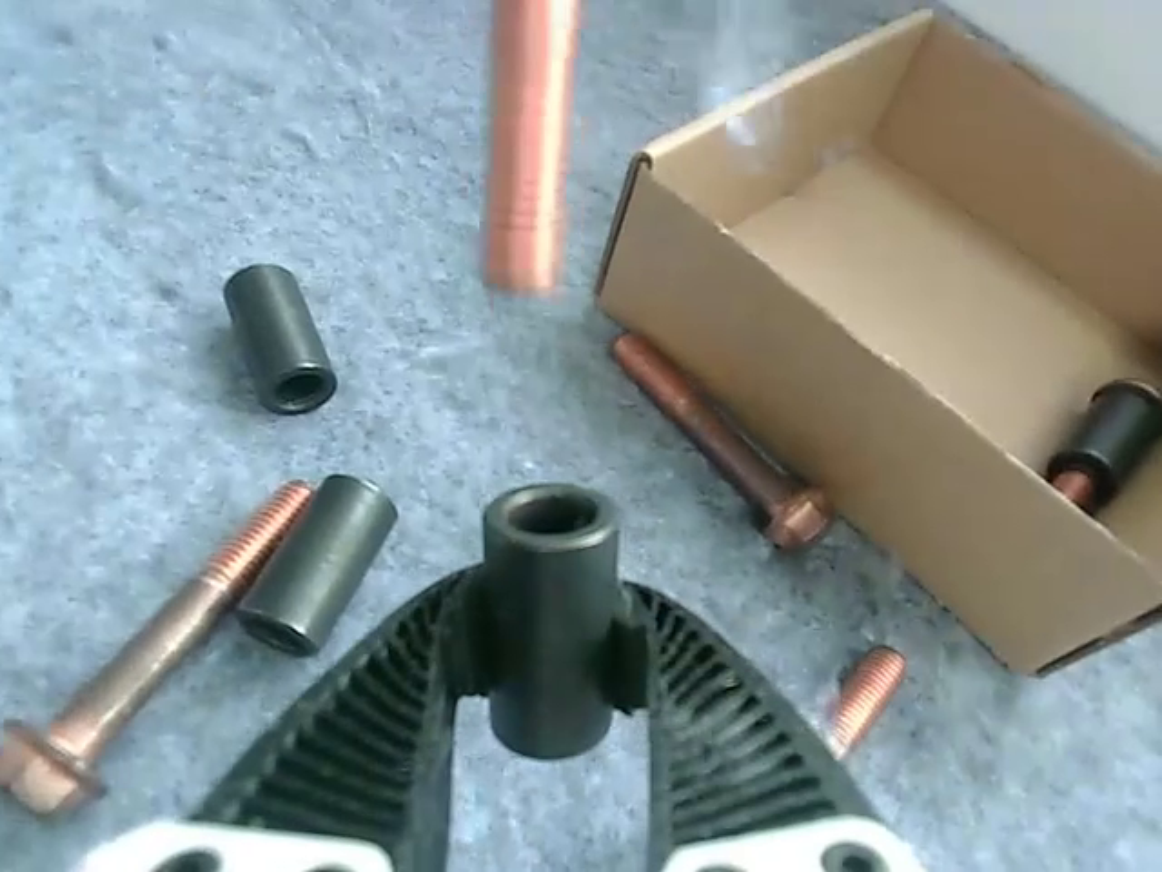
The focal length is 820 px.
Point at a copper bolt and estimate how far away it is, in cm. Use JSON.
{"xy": [796, 516], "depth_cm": 19.2}
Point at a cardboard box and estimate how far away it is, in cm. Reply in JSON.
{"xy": [897, 255], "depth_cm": 27.9}
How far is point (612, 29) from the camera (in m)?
0.328
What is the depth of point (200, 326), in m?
0.205
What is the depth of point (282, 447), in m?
0.190
